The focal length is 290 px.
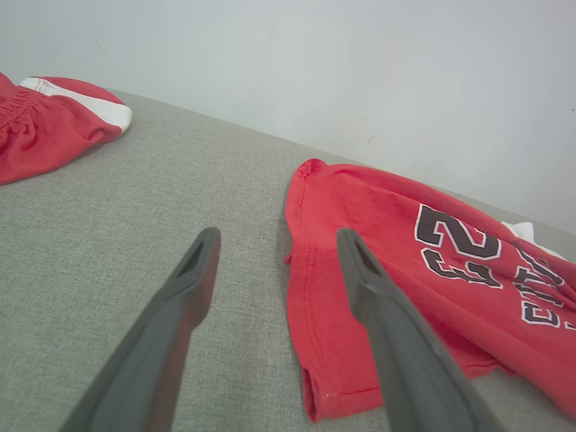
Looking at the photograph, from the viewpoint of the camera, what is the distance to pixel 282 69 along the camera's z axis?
0.580m

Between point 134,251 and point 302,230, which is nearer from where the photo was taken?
point 134,251

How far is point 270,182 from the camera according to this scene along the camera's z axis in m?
0.316

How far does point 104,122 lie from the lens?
275mm

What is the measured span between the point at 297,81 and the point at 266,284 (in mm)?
499

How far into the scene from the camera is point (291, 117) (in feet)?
2.067

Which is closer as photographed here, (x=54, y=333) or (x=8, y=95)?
(x=54, y=333)

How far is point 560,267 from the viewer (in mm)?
294

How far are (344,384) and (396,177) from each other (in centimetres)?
23.9

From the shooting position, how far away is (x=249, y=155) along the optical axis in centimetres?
35.8

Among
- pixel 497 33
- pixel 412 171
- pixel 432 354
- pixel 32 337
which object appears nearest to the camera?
pixel 432 354

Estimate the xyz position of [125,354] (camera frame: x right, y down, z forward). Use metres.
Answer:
(-0.035, 0.030, 0.059)

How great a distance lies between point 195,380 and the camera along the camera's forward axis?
0.506 feet

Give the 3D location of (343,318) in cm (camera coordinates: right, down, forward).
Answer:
(3.8, 7.1, 20.1)

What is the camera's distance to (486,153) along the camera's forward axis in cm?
68.4

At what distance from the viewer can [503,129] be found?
655mm

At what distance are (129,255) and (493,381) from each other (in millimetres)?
281

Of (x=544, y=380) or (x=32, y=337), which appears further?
(x=544, y=380)

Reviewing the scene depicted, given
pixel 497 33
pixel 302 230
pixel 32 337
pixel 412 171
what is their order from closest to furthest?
pixel 32 337
pixel 302 230
pixel 497 33
pixel 412 171

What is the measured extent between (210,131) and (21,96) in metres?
0.201

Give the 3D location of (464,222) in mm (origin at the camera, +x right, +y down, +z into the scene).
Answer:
(185, 7, 314)

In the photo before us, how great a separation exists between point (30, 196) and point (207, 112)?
1.516 feet

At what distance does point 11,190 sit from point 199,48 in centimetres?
46.5
